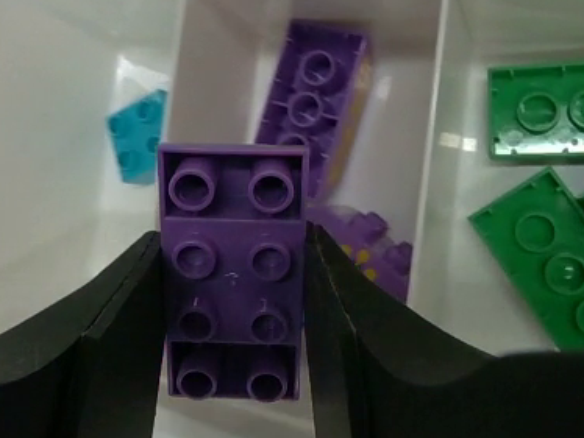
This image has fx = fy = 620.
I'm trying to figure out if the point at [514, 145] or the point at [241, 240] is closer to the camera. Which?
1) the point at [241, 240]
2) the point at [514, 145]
1
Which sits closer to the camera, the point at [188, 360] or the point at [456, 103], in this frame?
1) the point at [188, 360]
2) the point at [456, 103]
1
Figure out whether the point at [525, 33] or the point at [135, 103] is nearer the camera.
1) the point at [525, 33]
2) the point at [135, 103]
1
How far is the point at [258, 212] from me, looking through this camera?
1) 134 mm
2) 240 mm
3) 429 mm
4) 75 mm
1
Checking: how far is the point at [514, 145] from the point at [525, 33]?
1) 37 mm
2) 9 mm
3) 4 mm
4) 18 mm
1
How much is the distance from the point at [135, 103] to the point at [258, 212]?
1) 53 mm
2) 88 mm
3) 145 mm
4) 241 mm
3
